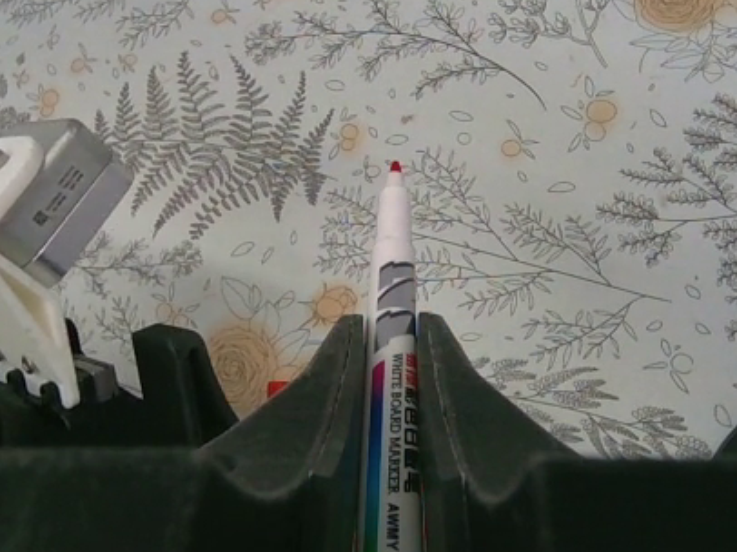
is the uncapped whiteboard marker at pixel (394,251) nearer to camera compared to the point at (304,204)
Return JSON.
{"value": true}
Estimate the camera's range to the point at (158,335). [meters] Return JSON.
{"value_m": 0.203}
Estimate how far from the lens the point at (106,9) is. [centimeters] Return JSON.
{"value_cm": 40.2}
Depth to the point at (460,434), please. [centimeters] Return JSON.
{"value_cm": 8.8}
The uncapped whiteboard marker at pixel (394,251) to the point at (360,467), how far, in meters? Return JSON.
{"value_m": 0.055}
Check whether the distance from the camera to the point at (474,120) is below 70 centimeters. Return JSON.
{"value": true}
